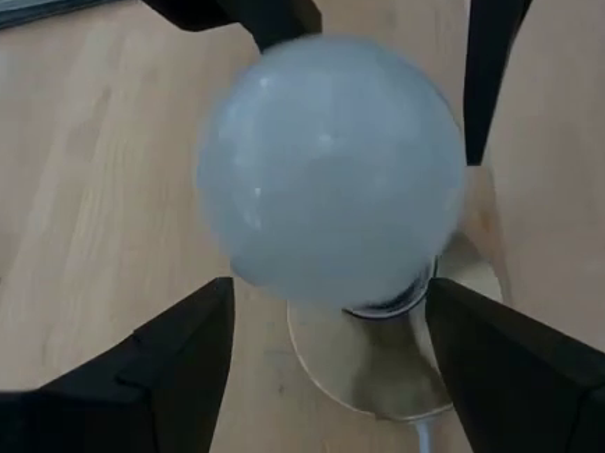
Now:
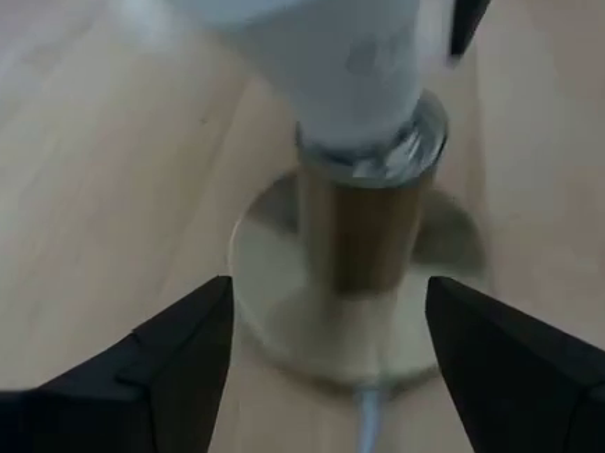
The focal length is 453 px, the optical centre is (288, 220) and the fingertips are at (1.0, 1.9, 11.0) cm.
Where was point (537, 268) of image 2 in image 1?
[550, 278]
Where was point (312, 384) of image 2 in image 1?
[374, 426]
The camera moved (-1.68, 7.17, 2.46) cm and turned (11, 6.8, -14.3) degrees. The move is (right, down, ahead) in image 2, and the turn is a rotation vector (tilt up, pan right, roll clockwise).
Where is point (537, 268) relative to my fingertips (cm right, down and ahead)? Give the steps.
Match in image 1: (550, 278)
Lens distortion: small
Corrected for the turn = (550, 278) rotated by (-11, -6.8, 14.3) degrees = (463, 420)
Disparity in y = 420 − 268 = 152 px
Pixels from centre = 420 − 220 = 200 px
Depth = (focal length × move down − pixels from centre × move ahead) / disparity = (453 × 7.17 − 200 × 2.46) / 152 = (3248.01 − 492) / 152 = 2756.01 / 152 = 18.1 cm
Right of the camera = (x − centre x) × depth / focal length = (537 − 288) × 18.1 / 453 = 9.9 cm
Down from the camera = (y − centre y) × depth / focal length = (268 − 220) × 18.1 / 453 = 1.9 cm
Offset = (right, down, depth) − fingertips = (9.9, 1.9, 18.1) − (1.0, 1.9, 11.0) = (8.9, 0.0, 7.1) cm
If I closed now, would that point be between the fingertips? no
